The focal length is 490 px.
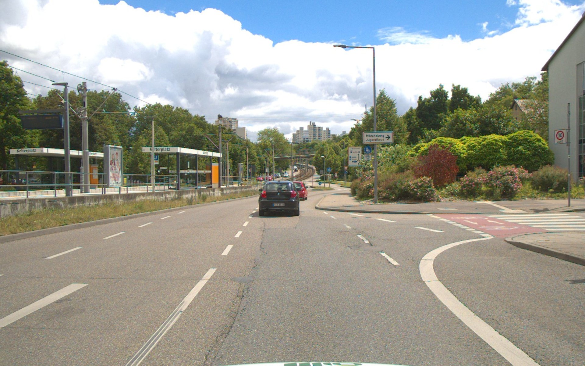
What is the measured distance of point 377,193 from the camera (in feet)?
92.1

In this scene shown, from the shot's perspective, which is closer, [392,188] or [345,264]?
[345,264]

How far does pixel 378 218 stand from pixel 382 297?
40.5ft

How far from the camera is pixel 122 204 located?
23.1 metres

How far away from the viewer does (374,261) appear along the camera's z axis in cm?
951

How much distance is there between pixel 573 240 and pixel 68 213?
50.7 ft

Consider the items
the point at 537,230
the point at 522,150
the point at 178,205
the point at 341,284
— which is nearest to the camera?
the point at 341,284

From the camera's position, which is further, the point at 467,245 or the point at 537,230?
the point at 537,230

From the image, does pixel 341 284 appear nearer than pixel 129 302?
No

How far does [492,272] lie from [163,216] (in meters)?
14.6

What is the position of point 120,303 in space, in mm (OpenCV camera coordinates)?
(-2229, 1478, 6208)

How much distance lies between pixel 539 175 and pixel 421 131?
3465 centimetres

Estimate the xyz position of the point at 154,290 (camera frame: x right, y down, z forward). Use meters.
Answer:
(-2.01, 1.48, 6.92)

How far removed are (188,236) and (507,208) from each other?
14.4 m

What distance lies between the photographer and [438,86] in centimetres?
6212

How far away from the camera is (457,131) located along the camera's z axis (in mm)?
46764

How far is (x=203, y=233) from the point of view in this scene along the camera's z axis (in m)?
14.0

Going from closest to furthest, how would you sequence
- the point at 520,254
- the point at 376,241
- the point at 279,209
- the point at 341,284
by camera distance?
the point at 341,284, the point at 520,254, the point at 376,241, the point at 279,209

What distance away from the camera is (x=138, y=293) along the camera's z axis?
668 centimetres

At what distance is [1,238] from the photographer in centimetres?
1129

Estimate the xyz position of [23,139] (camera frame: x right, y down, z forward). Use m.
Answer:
(-23.16, -3.25, 41.52)

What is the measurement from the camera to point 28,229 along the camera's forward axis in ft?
43.3

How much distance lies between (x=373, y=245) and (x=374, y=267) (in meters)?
2.91
